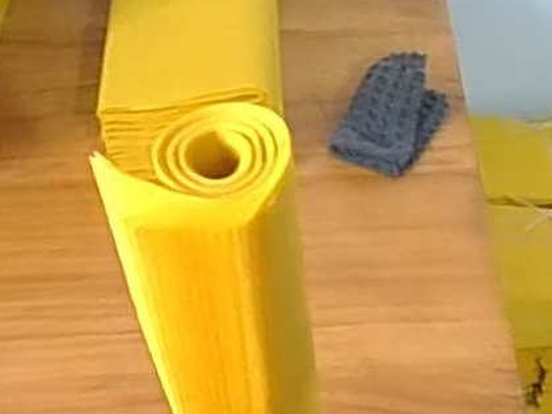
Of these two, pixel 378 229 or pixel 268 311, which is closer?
pixel 268 311

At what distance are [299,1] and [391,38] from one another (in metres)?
0.101

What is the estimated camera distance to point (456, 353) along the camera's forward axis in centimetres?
55.3

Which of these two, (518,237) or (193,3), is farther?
(518,237)

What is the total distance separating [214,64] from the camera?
644 millimetres

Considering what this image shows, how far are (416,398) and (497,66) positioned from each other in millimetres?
732

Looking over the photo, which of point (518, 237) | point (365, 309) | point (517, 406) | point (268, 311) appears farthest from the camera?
point (518, 237)

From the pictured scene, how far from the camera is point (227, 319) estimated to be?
22.8 cm

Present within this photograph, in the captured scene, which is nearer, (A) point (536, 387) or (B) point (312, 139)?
(B) point (312, 139)

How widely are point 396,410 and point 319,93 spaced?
11.92 inches

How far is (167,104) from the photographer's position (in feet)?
2.063

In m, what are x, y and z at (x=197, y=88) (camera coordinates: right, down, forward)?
(-0.056, -0.085, 0.634)

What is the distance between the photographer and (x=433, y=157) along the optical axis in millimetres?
667

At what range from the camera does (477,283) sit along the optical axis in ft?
1.914

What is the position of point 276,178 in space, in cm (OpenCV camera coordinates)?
(0.0, -0.7, 21.6)

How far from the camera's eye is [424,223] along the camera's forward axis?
24.41 inches

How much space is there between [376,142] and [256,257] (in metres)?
0.459

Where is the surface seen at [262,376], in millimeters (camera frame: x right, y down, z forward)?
(-4, 49, 249)

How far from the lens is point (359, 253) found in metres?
0.612

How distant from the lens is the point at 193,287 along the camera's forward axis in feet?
0.719

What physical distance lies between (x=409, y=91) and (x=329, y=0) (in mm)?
165

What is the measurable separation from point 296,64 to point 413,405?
1.125 feet

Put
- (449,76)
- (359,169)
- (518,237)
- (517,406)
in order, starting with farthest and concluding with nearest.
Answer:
(518,237)
(449,76)
(359,169)
(517,406)
